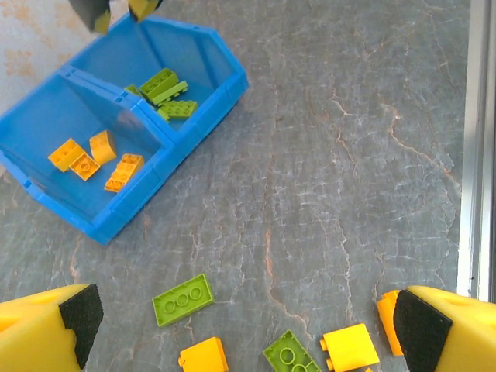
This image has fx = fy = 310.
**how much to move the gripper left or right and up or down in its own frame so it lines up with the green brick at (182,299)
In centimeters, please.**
left: 7.1 cm, then down: 18.3 cm

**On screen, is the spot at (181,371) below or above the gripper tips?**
below

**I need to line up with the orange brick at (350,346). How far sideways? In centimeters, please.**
right: 9.0 cm

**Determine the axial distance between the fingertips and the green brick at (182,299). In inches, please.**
~6.9 in

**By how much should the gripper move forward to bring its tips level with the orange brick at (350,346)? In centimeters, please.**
~10.9 cm

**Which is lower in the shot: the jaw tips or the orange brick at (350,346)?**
the orange brick at (350,346)

